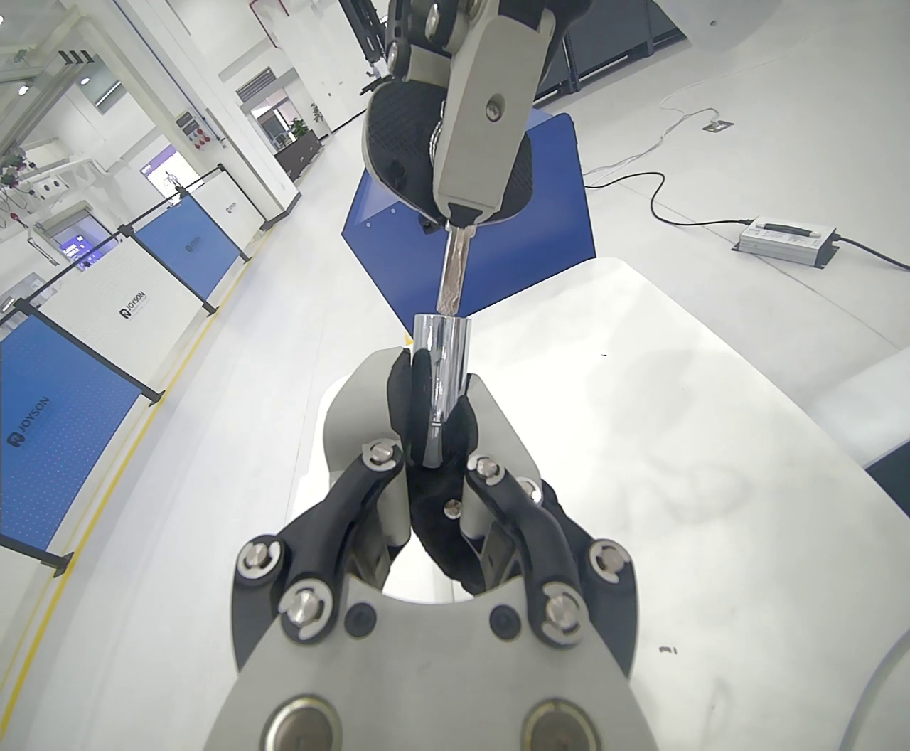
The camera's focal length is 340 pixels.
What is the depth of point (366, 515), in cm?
7.5
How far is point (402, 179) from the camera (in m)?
0.106
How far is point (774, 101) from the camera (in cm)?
175.7
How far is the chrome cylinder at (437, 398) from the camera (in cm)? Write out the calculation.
True size ≈ 4.8 cm
Endpoints: (433, 467), (442, 315)
Size in the image = √((442 − 433)² + (467 − 315)²) = 152 px
Distance from the camera = focal length × true size / size in the image = 340 × 4.8 / 152 = 10.7 cm
